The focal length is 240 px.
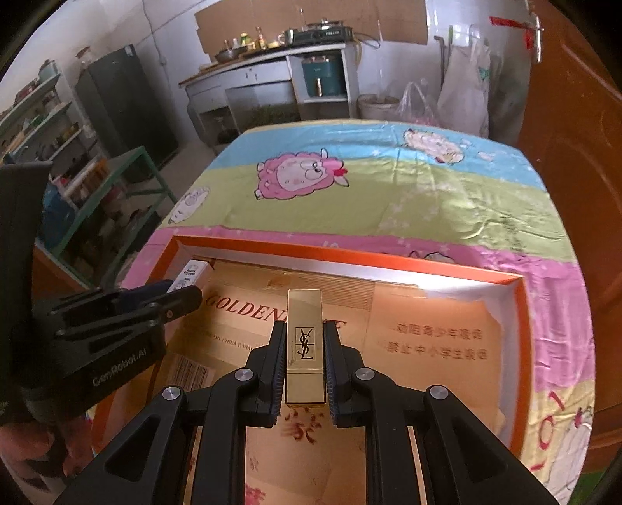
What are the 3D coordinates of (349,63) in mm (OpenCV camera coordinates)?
(252, -1189, 1014)

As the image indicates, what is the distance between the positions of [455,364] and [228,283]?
0.188 meters

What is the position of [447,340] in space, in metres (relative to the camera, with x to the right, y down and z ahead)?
(0.095, 0.050, 0.137)

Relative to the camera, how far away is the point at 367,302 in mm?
167

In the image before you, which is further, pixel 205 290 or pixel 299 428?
pixel 205 290

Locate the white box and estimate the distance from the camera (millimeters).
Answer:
[191,272], 178 millimeters

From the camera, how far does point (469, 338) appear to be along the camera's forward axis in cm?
13.3

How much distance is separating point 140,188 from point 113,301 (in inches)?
89.65

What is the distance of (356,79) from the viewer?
1.223 metres

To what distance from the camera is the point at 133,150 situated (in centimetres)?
107.6

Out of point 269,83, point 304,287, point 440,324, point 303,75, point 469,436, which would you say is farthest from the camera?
point 269,83

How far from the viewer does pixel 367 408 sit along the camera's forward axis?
0.064 meters

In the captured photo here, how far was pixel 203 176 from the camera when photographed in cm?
33.9

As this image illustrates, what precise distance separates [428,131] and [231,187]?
315 mm

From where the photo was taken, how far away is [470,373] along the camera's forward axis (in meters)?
0.120

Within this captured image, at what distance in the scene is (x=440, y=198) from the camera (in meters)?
0.217

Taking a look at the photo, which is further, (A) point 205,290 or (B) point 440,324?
(A) point 205,290

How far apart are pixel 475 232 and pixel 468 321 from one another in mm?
96

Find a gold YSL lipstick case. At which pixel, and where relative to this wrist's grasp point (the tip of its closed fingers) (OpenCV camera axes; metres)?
(304,342), offset (-0.002, 0.000, -0.019)
